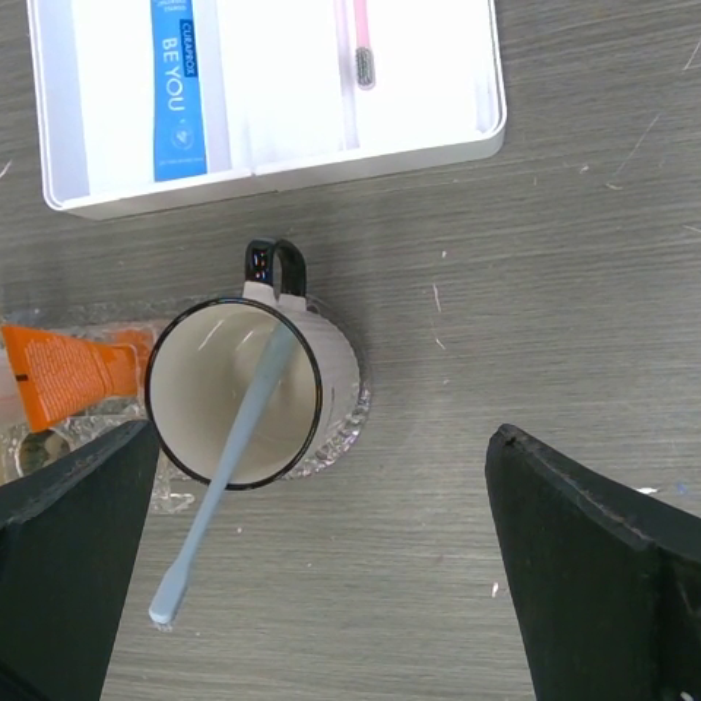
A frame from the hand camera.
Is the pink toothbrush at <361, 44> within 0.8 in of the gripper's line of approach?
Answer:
No.
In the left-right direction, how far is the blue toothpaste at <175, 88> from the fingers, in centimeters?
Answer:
8.7 cm to the left.
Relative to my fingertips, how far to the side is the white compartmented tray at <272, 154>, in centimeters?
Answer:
3.0 cm to the left.
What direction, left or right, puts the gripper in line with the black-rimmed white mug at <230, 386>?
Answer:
Left.
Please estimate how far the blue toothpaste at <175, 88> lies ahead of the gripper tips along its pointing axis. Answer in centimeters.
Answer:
28.4 cm.
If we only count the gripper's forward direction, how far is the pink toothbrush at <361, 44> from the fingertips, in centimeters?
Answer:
29.2 cm.
